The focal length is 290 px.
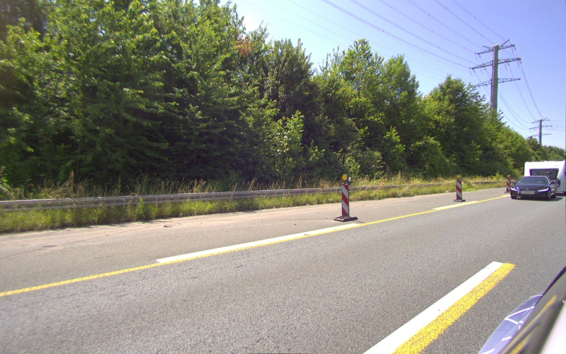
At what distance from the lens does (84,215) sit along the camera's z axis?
29.3 feet

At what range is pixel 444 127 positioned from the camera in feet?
124

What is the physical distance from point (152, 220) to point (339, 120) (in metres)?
20.4

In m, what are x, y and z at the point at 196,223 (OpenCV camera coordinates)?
(-2.56, 1.48, 9.02)

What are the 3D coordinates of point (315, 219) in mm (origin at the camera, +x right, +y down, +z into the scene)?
(1187, 1467, 9651)

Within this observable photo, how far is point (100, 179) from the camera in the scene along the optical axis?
13.3 metres

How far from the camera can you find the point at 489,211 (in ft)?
37.5

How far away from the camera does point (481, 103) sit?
46766mm

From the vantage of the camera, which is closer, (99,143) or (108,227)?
(108,227)

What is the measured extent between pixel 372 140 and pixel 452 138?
19.4m

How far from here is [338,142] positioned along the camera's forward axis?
81.0ft

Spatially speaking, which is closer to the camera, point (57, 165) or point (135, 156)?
point (57, 165)

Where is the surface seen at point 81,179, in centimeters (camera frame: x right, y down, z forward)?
(-884, 24, 1311)

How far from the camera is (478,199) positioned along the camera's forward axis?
1669 centimetres

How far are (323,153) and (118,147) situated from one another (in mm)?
11248

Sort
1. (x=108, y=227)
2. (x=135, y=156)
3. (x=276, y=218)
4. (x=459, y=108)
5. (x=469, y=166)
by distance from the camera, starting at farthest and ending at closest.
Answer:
1. (x=459, y=108)
2. (x=469, y=166)
3. (x=135, y=156)
4. (x=276, y=218)
5. (x=108, y=227)

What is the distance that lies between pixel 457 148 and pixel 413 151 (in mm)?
17326

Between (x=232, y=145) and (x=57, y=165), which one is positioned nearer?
(x=57, y=165)

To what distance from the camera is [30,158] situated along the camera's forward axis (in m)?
11.0

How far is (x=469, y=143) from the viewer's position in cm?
4336

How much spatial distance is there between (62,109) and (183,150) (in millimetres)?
5542

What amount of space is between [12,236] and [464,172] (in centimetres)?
4334

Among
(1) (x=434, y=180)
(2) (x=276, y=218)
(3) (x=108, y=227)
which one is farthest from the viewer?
(1) (x=434, y=180)
